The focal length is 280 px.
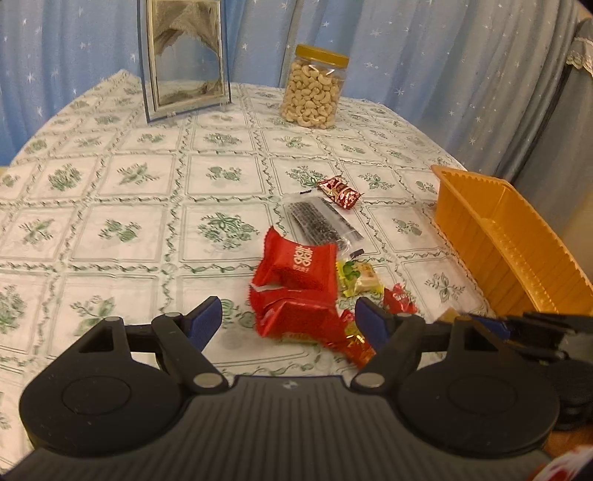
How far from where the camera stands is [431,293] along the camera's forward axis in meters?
0.233

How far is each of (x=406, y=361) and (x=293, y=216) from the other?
0.214 m

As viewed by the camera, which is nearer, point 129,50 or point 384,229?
point 384,229

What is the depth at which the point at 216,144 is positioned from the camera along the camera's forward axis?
343 millimetres

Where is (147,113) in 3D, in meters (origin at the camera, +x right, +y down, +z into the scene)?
(-0.202, -0.172, 0.330)

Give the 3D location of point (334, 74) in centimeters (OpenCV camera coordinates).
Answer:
(7.5, -26.3, 39.7)

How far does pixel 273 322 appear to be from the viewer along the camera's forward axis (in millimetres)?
156

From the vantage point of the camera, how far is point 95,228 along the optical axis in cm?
20.6

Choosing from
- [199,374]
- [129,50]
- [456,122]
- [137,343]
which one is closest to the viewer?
[199,374]

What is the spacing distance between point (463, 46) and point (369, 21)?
382 millimetres

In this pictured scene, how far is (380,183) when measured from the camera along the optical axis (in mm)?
358

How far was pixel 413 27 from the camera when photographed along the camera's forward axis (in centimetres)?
63.5

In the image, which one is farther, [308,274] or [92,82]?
[92,82]

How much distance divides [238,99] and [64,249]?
437 millimetres

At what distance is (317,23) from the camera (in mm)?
578

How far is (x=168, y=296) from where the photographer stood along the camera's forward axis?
181 millimetres

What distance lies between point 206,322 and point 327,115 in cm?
42.1

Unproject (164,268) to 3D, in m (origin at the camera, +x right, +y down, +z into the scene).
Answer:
(-0.096, 0.026, 0.197)

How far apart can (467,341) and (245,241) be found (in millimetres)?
191

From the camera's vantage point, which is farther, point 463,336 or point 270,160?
point 270,160

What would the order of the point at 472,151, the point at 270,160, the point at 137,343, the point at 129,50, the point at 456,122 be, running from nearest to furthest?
the point at 137,343, the point at 270,160, the point at 129,50, the point at 456,122, the point at 472,151

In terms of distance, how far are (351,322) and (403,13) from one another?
81.6 cm

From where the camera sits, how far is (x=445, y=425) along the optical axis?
0.130 feet
